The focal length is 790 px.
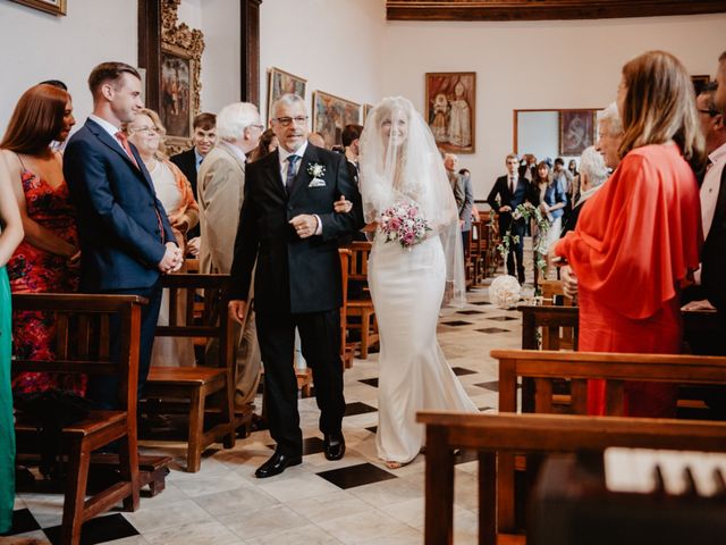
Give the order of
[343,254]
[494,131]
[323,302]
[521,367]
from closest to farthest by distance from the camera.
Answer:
[521,367]
[323,302]
[343,254]
[494,131]

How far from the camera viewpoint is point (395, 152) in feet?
13.7

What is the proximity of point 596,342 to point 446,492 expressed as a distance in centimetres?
132

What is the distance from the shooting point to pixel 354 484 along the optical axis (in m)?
3.80

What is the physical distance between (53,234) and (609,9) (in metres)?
13.8

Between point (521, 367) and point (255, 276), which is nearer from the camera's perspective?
point (521, 367)

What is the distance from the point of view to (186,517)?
132 inches

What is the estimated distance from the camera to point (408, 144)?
4172 millimetres

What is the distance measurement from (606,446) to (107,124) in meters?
2.92

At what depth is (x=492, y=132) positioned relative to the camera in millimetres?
15750

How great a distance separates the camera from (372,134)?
4219mm

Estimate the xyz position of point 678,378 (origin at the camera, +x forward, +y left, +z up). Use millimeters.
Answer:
(2088, -831, -279)

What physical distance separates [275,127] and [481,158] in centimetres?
1224

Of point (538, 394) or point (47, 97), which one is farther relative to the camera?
point (47, 97)

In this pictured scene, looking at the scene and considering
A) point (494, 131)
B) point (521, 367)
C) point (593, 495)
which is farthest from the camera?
point (494, 131)

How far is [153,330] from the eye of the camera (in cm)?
383

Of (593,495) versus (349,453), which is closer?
(593,495)

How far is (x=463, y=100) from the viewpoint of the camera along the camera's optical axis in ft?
51.4

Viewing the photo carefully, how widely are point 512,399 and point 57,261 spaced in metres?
2.46

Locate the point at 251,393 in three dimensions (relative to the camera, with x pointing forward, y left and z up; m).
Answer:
(4.74, 0.67, -0.72)

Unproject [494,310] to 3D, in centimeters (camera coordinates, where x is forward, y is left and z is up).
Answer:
(1037, -171, -50)

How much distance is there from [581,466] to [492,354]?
1.24 meters

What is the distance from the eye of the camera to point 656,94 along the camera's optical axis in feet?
8.12
